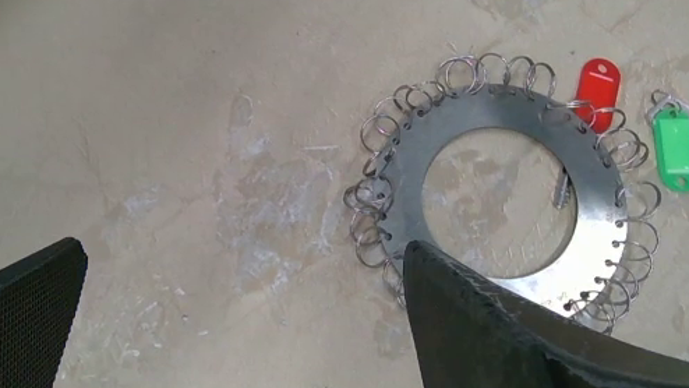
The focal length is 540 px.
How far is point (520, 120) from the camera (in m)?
0.32
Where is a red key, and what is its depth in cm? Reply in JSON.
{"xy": [599, 77], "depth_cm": 32.2}
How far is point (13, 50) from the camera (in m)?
0.34
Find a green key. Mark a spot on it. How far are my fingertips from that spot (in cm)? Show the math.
Where the fingertips would meet: pixel (243, 254), depth ≈ 14.8 cm
Green key: pixel (674, 123), depth ≈ 31.1 cm
Ahead = object depth - fingertip depth = 31.1 - 14.8 = 16.3 cm
Right of the fingertips ≈ 24.0 cm
Down from the fingertips ≈ -4.7 cm
Total distance = sqrt(ahead^2 + right^2 + down^2) = sqrt(16.3^2 + 24.0^2 + (-4.7)^2) = 29.4 cm
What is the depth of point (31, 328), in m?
0.11
